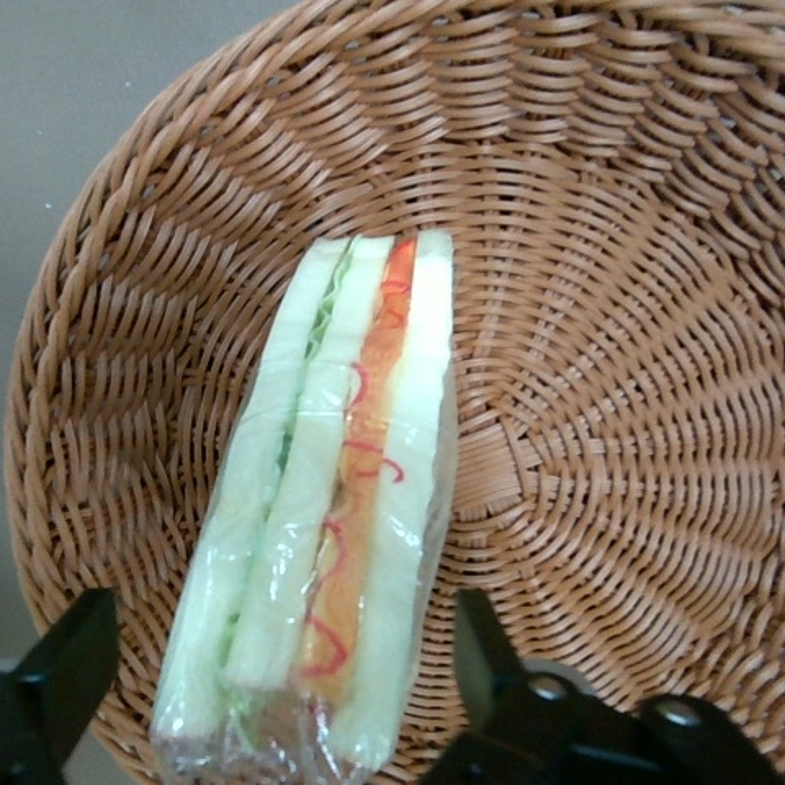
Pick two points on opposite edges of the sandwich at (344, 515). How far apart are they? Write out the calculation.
True size ≈ 5.5 cm
Edge pixels: (217, 486), (443, 538)
Size in the image = √((443 - 217)² + (538 - 486)²) = 232 px
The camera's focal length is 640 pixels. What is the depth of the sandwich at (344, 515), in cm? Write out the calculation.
Distance from the camera = focal length · true size / size in the image = 640 · 5.5 / 232 = 15.2 cm
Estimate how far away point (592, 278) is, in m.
0.212
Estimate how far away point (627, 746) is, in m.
0.100
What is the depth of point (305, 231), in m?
0.222
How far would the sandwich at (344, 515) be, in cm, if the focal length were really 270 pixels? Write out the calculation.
Distance from the camera = focal length · true size / size in the image = 270 · 5.5 / 232 = 6.4 cm
